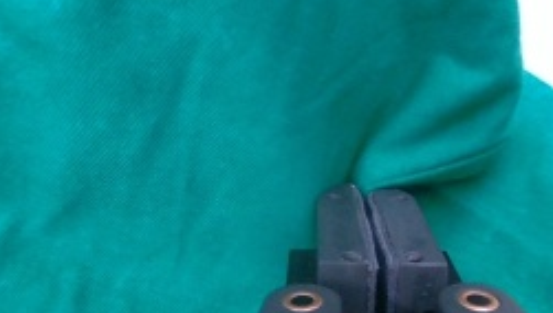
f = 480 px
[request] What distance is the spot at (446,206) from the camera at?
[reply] 11.4 centimeters
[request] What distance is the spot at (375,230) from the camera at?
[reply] 9.0 centimeters
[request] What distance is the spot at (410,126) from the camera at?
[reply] 10.8 centimeters
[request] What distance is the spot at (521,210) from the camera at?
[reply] 10.6 centimeters
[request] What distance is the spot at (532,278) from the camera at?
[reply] 10.0 centimeters
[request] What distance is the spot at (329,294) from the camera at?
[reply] 7.1 centimeters
